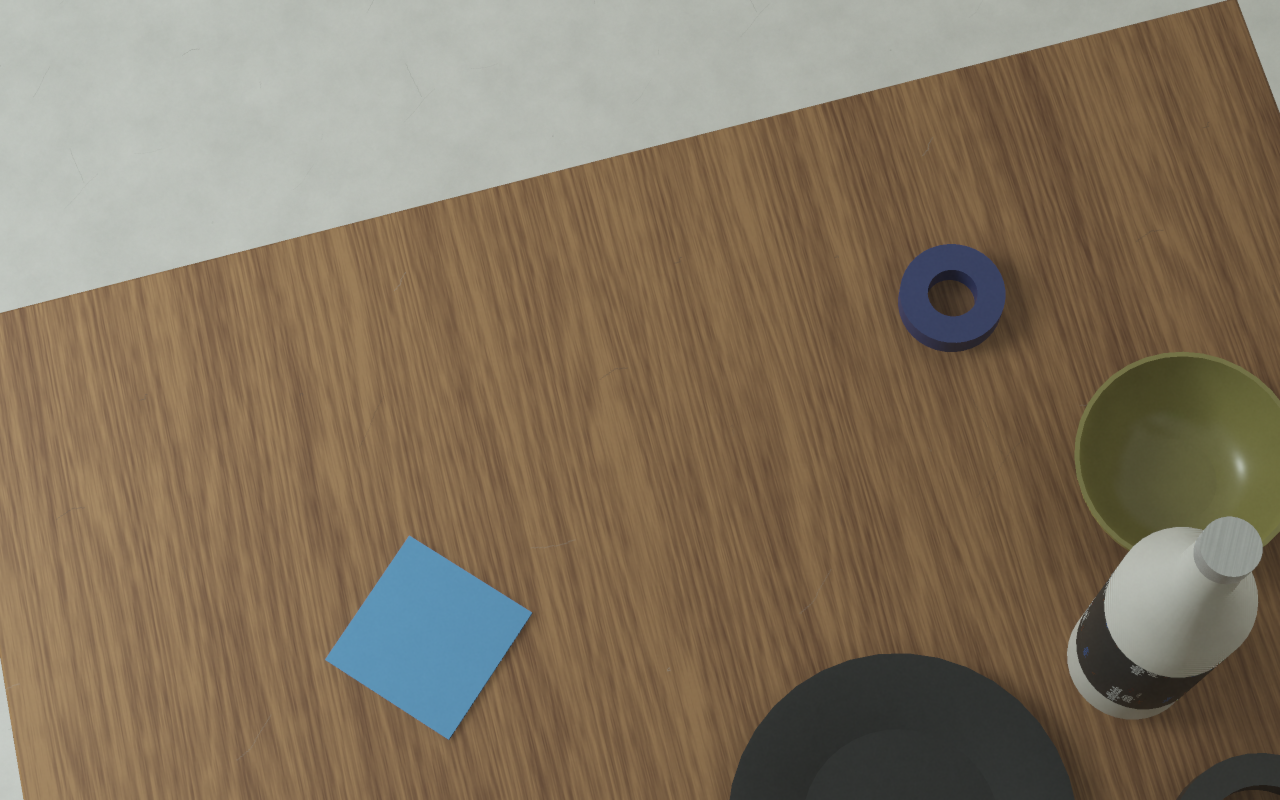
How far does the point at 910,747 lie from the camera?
1.32m

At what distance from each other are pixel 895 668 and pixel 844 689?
0.03m

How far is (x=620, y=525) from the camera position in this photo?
4.514 feet

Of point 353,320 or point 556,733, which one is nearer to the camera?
point 556,733

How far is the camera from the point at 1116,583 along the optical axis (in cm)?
116.0

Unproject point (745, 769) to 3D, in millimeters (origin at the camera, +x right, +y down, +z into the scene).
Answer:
(64, 225, 1311)

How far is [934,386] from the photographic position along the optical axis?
139.2 cm

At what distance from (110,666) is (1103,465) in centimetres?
64.0

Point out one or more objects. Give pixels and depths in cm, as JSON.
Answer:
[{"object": "tile", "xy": [429, 637], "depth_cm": 135.8}, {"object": "bowl", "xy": [1180, 448], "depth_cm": 136.8}]

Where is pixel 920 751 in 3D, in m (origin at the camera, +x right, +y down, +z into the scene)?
(0.172, 0.215, 1.320)

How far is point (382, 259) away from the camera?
1.44 meters

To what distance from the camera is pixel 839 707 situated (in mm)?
1323

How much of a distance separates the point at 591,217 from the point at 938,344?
0.806ft

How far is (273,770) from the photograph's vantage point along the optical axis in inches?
52.80

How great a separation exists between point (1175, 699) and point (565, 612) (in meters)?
0.38

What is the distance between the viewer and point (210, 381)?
141.9cm

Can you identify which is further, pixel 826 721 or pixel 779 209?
pixel 779 209

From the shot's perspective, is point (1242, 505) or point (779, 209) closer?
point (1242, 505)
